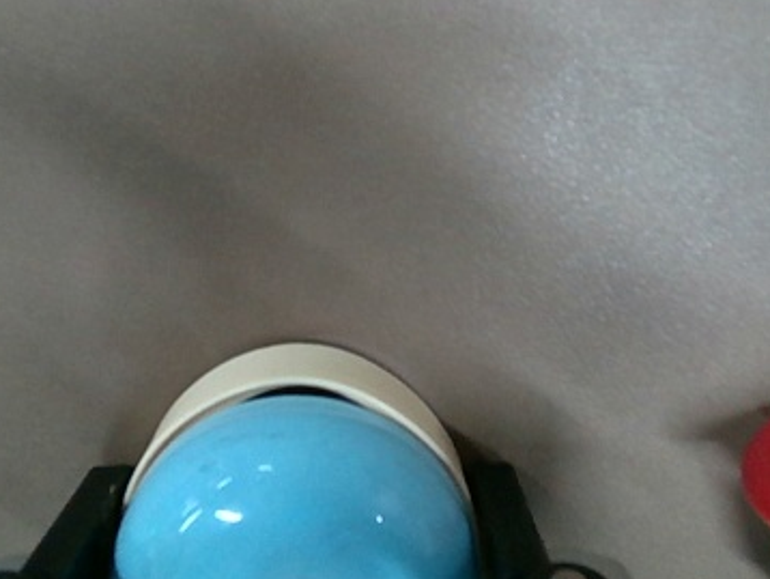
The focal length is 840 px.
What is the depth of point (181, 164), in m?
0.140
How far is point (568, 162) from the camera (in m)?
0.137
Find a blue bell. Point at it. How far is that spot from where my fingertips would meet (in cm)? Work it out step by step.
Where the fingertips would meet: at (300, 498), depth ≈ 16.4 cm
Blue bell: at (297, 547), depth ≈ 11.4 cm
Ahead = object depth - fingertip depth = 11.4 - 16.4 = -5.0 cm
Right of the fingertips ≈ 0.3 cm
Down from the fingertips ≈ -1.1 cm
Total distance = √(ahead² + right² + down²) = √((-5.0)² + 0.3² + (-1.1)²) = 5.1 cm
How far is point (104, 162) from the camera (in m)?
0.140
